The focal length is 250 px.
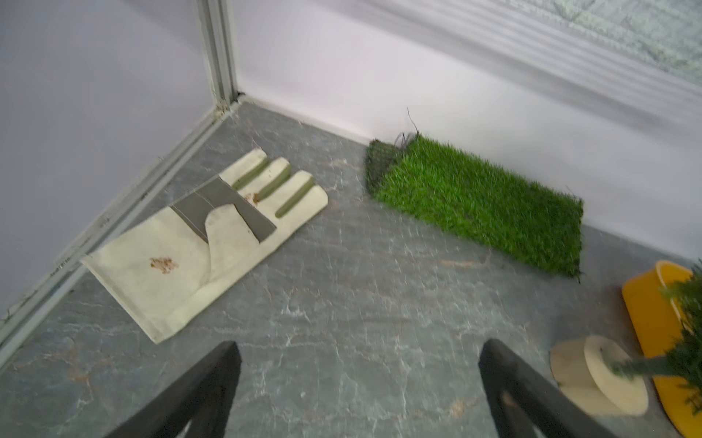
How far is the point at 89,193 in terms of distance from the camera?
0.30 metres

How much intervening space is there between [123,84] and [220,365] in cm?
39.2

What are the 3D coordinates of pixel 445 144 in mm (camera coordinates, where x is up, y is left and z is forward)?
(129, -175, 476)

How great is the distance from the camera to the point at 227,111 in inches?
17.57

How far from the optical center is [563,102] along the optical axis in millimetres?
401

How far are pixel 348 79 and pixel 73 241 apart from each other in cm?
43.4

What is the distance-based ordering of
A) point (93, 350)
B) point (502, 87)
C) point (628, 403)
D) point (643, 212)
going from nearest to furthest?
point (93, 350), point (628, 403), point (502, 87), point (643, 212)

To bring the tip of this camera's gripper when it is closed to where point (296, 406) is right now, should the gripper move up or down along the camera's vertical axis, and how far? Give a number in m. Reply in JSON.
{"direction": "down", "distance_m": 0.123}

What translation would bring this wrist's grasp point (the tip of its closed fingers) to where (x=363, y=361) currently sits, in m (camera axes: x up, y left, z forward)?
(-0.101, -0.011, 0.180)

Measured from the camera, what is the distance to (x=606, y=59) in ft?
1.14

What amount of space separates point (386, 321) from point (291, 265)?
13.5 cm

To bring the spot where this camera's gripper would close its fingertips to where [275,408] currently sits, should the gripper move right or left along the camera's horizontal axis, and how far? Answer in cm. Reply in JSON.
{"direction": "left", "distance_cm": 7.5}

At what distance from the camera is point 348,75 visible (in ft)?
1.44

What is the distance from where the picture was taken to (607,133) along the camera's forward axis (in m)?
0.42

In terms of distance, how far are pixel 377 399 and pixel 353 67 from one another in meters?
0.46

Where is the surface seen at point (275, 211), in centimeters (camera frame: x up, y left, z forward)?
(0.6, 11.0, 34.3)

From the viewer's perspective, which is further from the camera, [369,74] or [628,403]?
[369,74]

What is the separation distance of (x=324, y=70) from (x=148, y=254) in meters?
0.38

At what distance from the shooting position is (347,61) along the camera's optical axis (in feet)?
1.39

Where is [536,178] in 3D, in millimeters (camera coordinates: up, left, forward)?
(73, -376, 509)

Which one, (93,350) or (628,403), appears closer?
(93,350)

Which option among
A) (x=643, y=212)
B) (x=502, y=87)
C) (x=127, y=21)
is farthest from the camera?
(x=643, y=212)

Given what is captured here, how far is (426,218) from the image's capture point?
15.70 inches

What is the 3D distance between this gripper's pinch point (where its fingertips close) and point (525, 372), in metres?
0.06

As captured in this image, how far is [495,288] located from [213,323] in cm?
37.8

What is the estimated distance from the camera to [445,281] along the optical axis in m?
0.36

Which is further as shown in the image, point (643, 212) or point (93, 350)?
point (643, 212)
